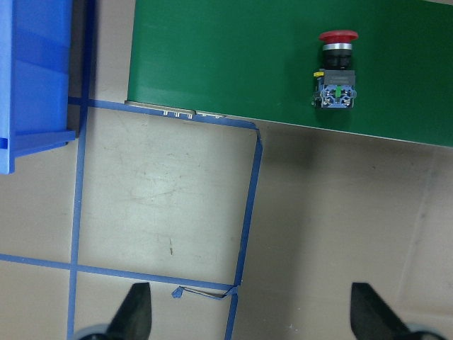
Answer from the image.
Tell me the up/down offset of the blue bin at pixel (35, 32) relative to the end effector's line of sight in the wrist image.
Up 18.1 centimetres.
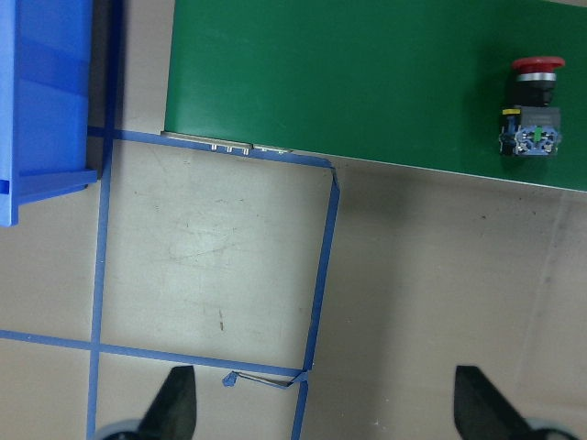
Tell me the up/down offset of the blue bin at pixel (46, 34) relative to the end effector's line of sight in the wrist image.
Up 18.7 centimetres.
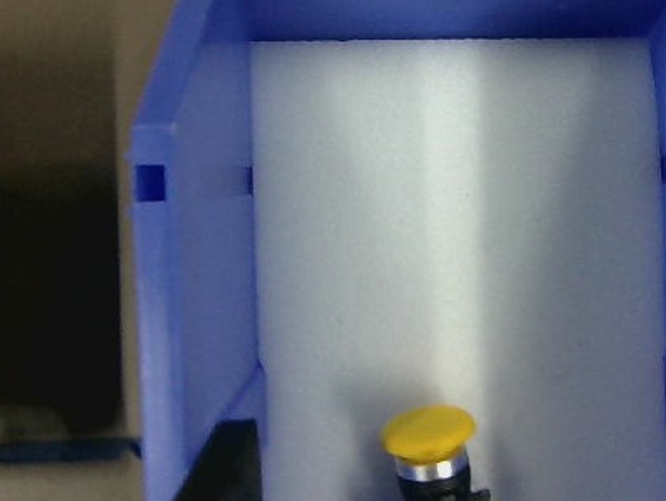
Tell me the up/down offset of the yellow button relative to the end effector's line of sight in the wrist image.
Down 6.8 centimetres.
